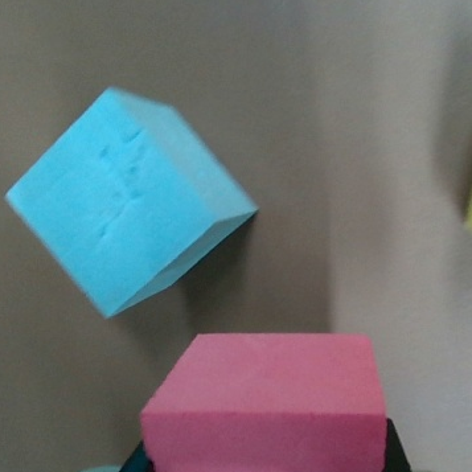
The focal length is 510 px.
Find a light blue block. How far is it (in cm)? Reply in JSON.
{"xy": [128, 198], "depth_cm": 18.5}
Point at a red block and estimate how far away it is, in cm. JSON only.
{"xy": [265, 425], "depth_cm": 12.0}
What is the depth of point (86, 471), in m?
0.281
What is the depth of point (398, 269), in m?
0.229
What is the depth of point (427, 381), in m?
0.236
